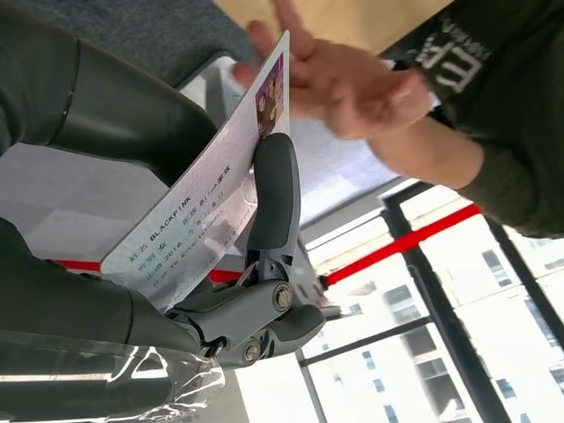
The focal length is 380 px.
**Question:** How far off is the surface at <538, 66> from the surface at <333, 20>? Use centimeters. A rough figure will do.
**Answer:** about 40 cm

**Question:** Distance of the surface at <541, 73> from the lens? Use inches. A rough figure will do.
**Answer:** about 26 in

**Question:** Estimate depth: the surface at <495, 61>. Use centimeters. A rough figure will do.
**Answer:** about 69 cm

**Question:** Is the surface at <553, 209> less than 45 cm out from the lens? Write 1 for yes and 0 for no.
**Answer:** 0

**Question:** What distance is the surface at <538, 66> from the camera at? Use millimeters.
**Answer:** about 653 mm

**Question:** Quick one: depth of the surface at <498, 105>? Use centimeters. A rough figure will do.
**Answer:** about 70 cm

